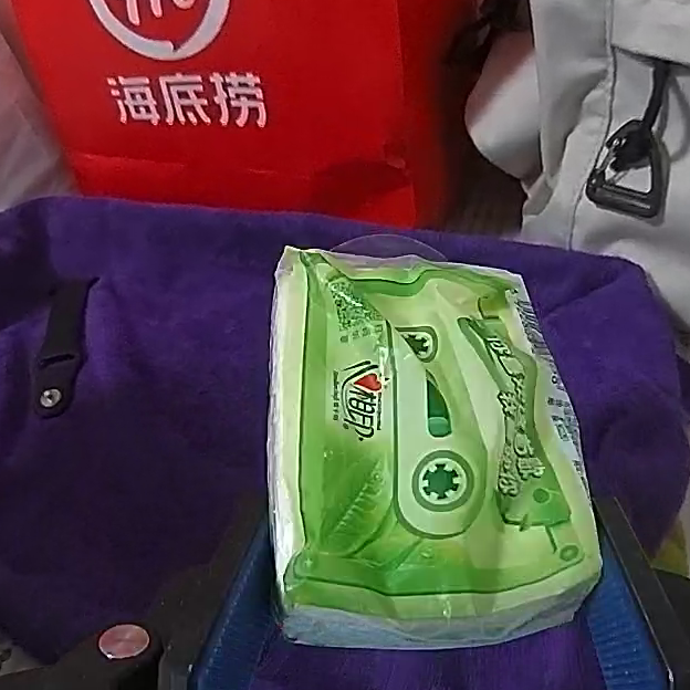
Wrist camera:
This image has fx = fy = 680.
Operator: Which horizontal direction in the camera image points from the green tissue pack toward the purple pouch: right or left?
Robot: left
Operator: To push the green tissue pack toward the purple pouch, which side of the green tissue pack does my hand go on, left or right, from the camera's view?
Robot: right
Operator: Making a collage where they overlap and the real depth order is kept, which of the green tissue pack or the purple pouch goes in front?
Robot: the green tissue pack
